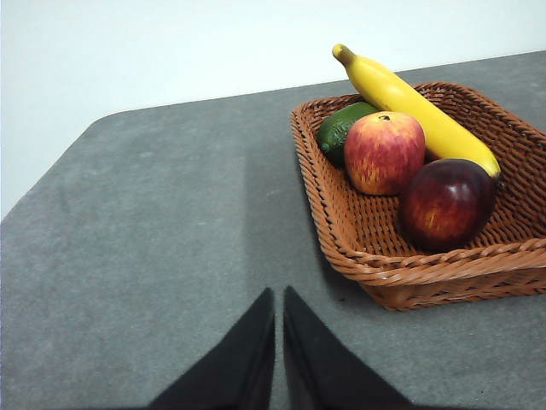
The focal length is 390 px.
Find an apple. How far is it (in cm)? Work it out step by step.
Pixel: (384, 149)
Edges: (384, 111), (384, 194)
Span in pixels = 194 - 111 = 83 px
True span ≈ 7.2 cm
Distance from the camera = focal length * true span / span in pixels = 390 * 7.2 / 83 = 33.8 cm
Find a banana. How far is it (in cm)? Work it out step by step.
Pixel: (448, 140)
Edges: (331, 50), (495, 177)
Span in pixels = sqrt((495 - 331)^2 + (177 - 50)^2) = 207 px
True span ≈ 19.0 cm
Distance from the camera = focal length * true span / span in pixels = 390 * 19.0 / 207 = 35.8 cm
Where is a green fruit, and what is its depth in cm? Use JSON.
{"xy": [334, 127], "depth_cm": 38.4}
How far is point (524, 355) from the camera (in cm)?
22.0
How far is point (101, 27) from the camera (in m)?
0.63
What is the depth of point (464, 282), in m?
0.23
